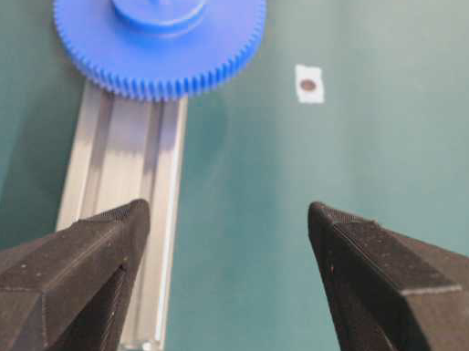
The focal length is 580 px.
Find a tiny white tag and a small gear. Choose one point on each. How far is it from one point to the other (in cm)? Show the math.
Tiny white tag: at (308, 76), depth ≈ 40.6 cm
Small gear: at (154, 38), depth ≈ 32.7 cm
Gap in the image plane ≈ 9.5 cm
Depth gap = 40.6 - 32.7 = 7.9 cm
Straight-line distance = √(gap in the image plane² + depth gap²) = √(9.5² + 7.9²) = 12.4 cm
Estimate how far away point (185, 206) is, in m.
0.349
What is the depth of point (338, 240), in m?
0.129
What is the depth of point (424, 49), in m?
0.428
